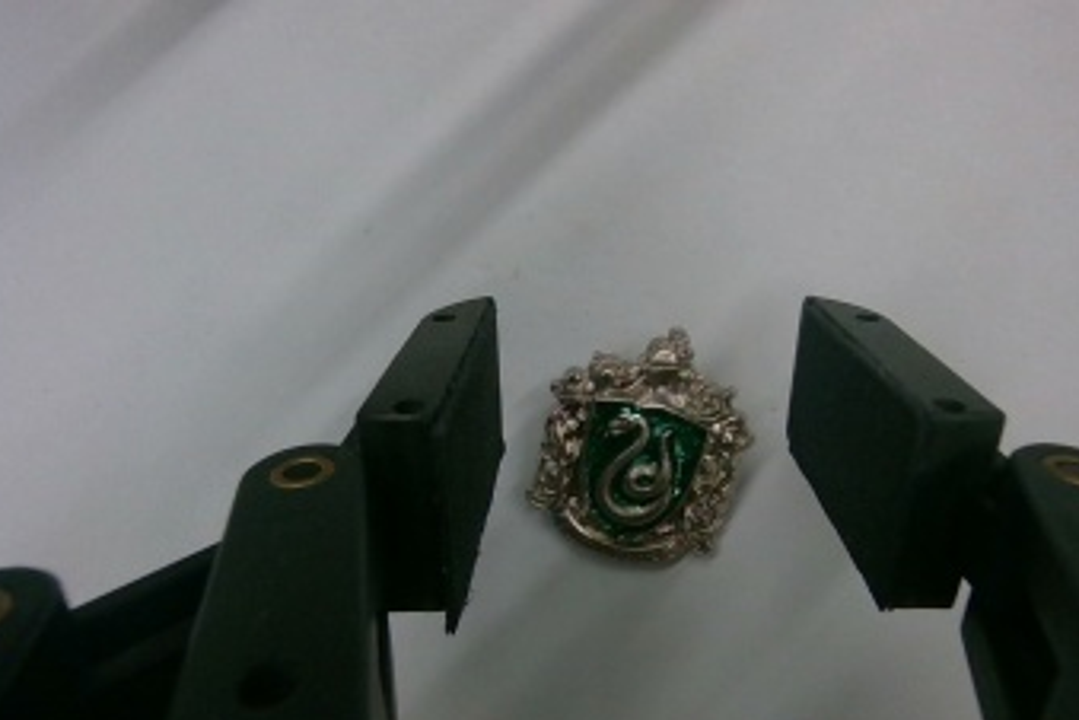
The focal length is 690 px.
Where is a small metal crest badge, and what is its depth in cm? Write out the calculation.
Position in the image: (644, 425)
Edges: (621, 556), (667, 334)
Span in pixels = √((667 - 621)² + (556 - 334)²) = 227 px
Actual span ≈ 3.8 cm
Distance from the camera = focal length · actual span / span in pixels = 690 · 3.8 / 227 = 11.6 cm
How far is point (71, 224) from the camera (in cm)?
13.4
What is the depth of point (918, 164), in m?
0.129
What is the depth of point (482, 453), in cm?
9.5
